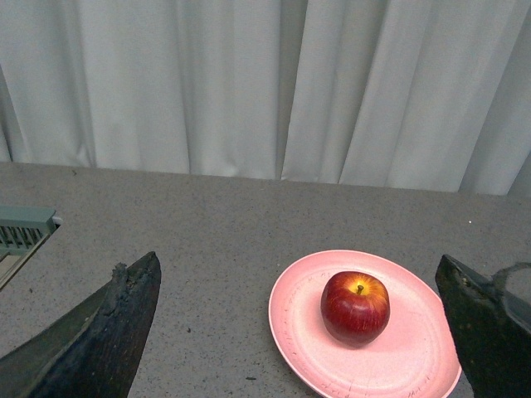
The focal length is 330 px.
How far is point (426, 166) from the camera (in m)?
0.699
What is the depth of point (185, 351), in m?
0.378
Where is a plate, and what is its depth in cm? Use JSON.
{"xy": [410, 362], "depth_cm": 37.3}
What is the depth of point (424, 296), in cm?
44.2
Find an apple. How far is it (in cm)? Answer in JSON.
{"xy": [354, 298], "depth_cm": 36.1}
